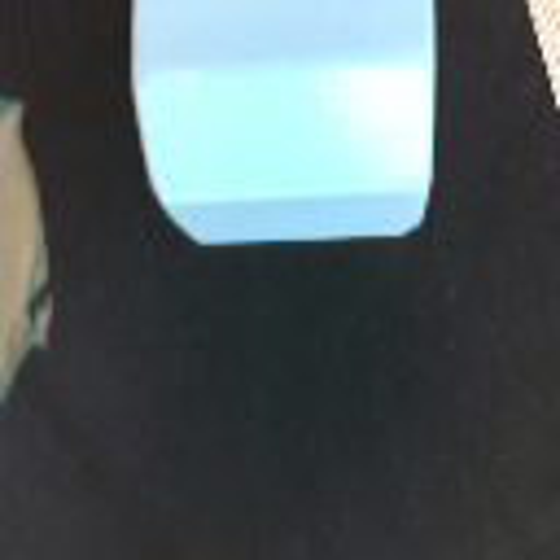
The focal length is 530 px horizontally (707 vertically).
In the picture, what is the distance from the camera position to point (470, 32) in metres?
0.156

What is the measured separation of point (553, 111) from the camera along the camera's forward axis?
0.536 feet

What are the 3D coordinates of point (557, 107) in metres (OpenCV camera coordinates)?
(0.084, -0.040, 0.163)

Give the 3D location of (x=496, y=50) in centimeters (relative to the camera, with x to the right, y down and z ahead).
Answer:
(6.3, -5.2, 15.8)

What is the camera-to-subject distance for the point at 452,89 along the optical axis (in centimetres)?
16.1

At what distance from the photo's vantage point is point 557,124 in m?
0.165

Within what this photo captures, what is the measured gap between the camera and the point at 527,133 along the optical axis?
0.166 metres

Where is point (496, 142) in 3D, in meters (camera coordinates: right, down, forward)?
(0.067, -0.033, 0.167)

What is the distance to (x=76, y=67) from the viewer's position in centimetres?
15.8

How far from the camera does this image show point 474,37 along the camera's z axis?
0.156m

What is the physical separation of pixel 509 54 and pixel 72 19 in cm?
12.6

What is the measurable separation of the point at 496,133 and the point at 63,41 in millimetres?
131

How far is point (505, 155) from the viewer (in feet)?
0.552

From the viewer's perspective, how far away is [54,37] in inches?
6.08

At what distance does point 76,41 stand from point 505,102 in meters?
0.128
